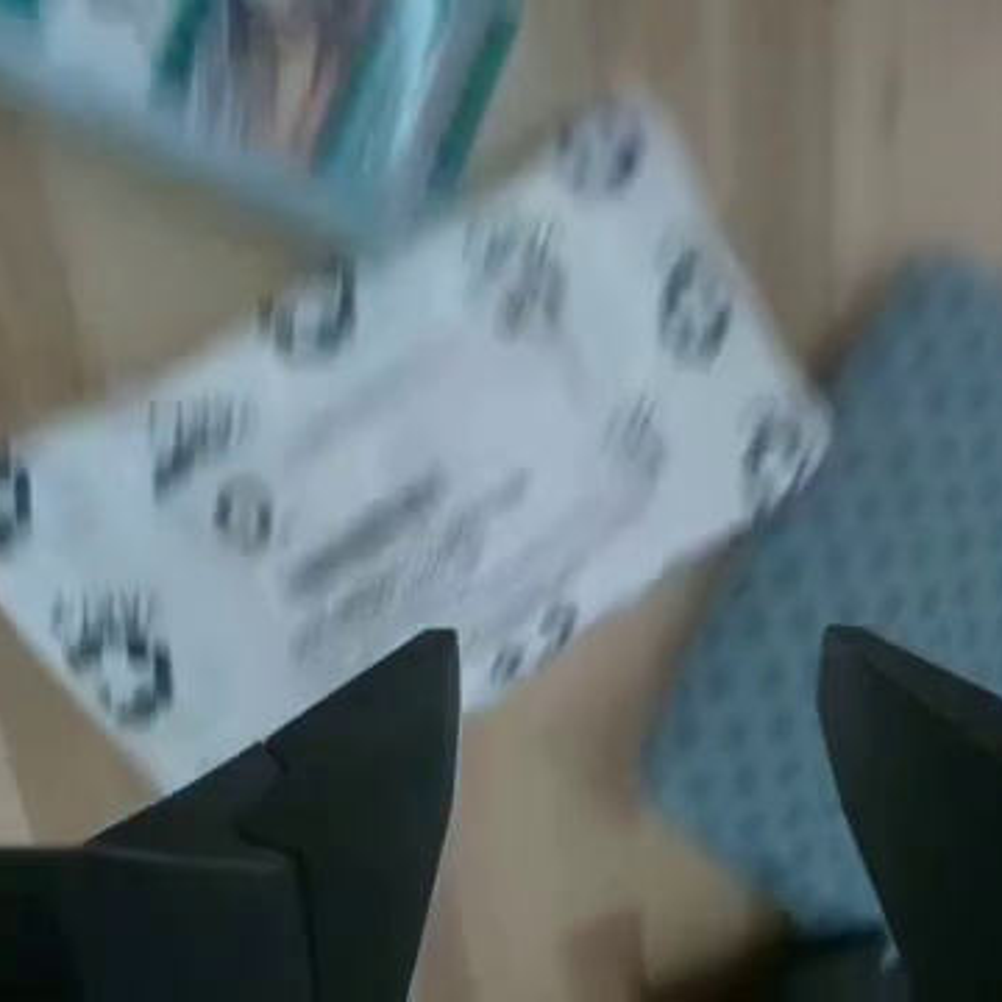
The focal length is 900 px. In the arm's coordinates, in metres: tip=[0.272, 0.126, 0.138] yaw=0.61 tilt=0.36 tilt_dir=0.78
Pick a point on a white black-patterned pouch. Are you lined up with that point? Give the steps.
White black-patterned pouch: pixel (388, 530)
Going straight down, the gripper lands at: (427, 451)
Offset right in the picture ≈ -0.010 m
Offset up in the picture ≈ -0.018 m
Picture right, in the arm's axes = (cos(yaw), sin(yaw)) = (cos(0.61), sin(0.61)) = (0.820, 0.573)
Picture up, in the arm's axes = (-sin(yaw), cos(yaw)) = (-0.573, 0.820)
Move = offset right × picture right + offset up × picture up = -0.010 × (0.820, 0.573) + (-0.018) × (-0.573, 0.820) = (0.002, -0.020) m
Target = tip + move = (0.272, 0.126) + (0.002, -0.020) = (0.274, 0.106) m
Length of the move = √(0.002² + (-0.020)²) = 0.02010 m
Lined up (within 0.02 m)? 0.02010 ≥ 0.02, so no
